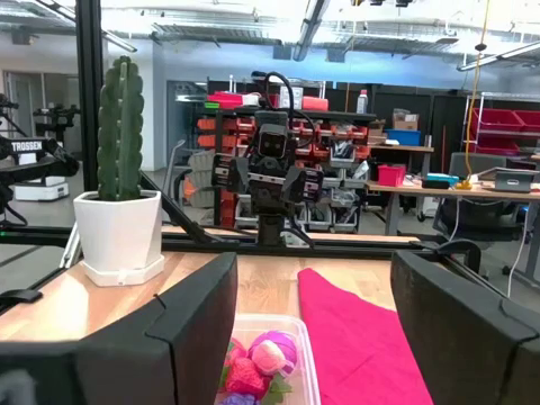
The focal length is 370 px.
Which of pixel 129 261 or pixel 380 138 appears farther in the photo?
pixel 380 138

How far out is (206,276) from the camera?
0.085 metres

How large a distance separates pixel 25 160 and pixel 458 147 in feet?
16.561

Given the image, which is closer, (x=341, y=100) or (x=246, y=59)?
(x=341, y=100)

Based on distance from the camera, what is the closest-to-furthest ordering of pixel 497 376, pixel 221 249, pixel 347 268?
pixel 497 376
pixel 347 268
pixel 221 249

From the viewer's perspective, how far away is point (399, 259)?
0.099m

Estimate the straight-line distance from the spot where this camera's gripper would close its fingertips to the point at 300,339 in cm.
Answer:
29.2

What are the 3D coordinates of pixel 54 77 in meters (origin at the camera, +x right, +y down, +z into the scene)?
(-2.821, -1.643, 4.801)

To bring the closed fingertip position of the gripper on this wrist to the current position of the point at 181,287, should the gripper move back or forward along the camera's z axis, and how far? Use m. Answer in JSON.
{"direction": "back", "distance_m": 0.029}

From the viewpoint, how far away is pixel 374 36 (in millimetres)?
5021

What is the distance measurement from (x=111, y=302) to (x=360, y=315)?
36.4cm

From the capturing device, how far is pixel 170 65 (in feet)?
17.698

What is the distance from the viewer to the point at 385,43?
5.167 m

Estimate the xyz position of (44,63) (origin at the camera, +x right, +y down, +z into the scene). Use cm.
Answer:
(-295.2, -181.9, 479.8)

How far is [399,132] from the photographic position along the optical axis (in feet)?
15.243

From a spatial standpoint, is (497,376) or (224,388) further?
(224,388)

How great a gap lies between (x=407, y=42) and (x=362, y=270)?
17.443ft

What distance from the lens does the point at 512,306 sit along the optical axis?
6.8 cm

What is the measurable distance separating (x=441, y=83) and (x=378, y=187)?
3.746m

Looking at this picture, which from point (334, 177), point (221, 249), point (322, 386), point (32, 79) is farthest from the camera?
point (32, 79)

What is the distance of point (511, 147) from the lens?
4553mm

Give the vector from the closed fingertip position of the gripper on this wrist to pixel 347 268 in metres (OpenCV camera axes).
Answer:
(0.137, 0.109, 0.595)

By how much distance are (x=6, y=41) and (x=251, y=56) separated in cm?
322.9

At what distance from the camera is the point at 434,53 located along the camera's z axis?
516.1 cm

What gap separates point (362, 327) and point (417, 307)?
432mm

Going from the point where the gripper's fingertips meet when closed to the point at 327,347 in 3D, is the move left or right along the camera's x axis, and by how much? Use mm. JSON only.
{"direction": "right", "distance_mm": 57}

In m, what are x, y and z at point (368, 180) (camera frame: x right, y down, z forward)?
(0.654, -0.145, 2.398)
